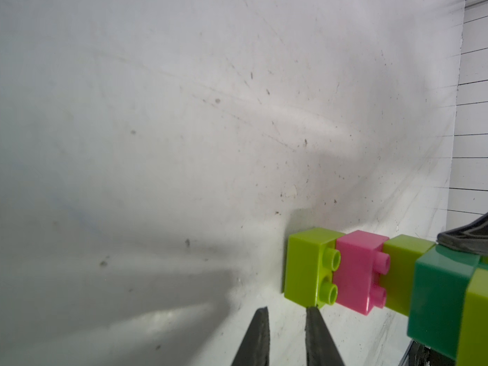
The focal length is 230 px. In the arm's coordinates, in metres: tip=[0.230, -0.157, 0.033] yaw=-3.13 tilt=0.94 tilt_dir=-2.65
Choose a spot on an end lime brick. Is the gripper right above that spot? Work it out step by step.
End lime brick: pixel (307, 268)
Spot straight below the gripper: (247, 301)
Gap right in the picture ≈ 0.023 m
Gap up in the picture ≈ 0.012 m
Picture right, in the arm's axes = (cos(yaw), sin(yaw)) = (cos(-3.13), sin(-3.13)) = (-1.000, -0.012)
Picture up, in the arm's axes = (-sin(yaw), cos(yaw)) = (0.012, -1.000)
Move = gap right × picture right + gap up × picture up = 0.023 × (-1.000, -0.012) + 0.012 × (0.012, -1.000) = (-0.023, -0.012) m
Goal = tip + move = (0.230, -0.157) + (-0.023, -0.012) = (0.207, -0.169) m
Length of the move = √((-0.023)² + (-0.012)²) = 0.026 m
Lined up (within 0.02 m)? 0.026 ≥ 0.02, so no
